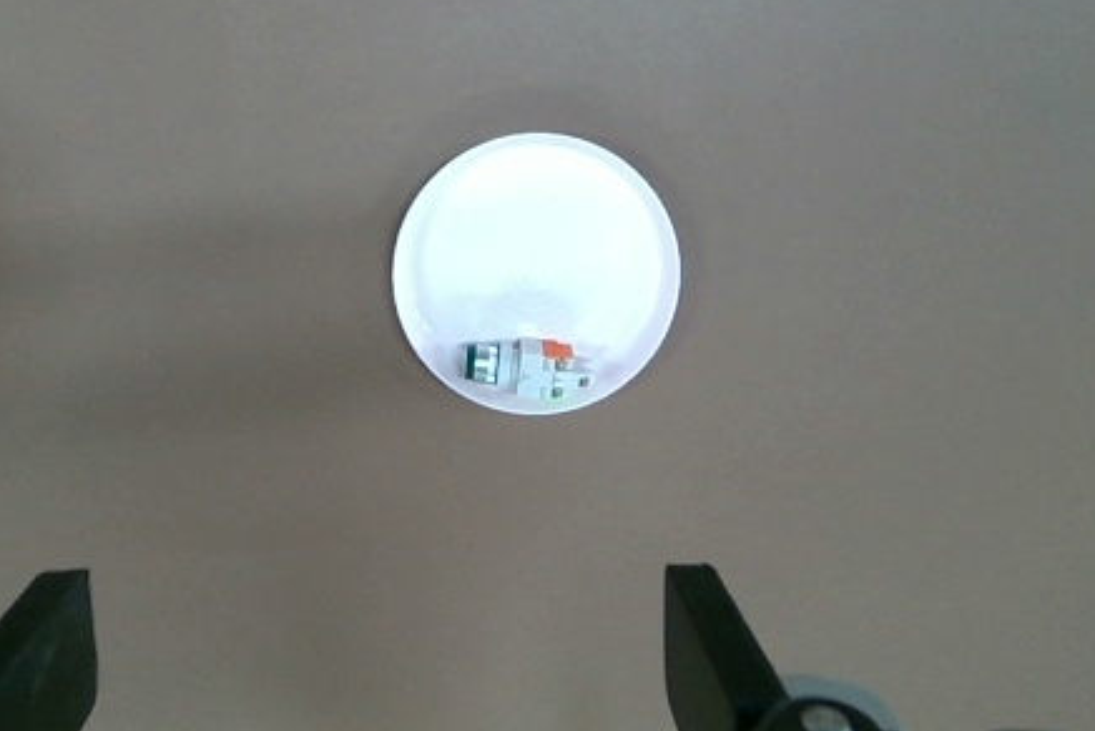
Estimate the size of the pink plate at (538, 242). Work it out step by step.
True size ≈ 18.8 cm
Opposite edges: (393, 275), (681, 275)
Apparent size = 681 − 393 = 288 px
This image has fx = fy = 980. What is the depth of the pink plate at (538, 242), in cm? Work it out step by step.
Distance from the camera = focal length × true size / apparent size = 980 × 18.8 / 288 = 64.0 cm
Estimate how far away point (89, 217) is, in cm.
64.5
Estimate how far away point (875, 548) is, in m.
0.667
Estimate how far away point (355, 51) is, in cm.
62.4
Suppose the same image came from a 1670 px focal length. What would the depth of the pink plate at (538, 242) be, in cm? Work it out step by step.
Distance from the camera = focal length × true size / apparent size = 1670 × 18.8 / 288 = 109.0 cm
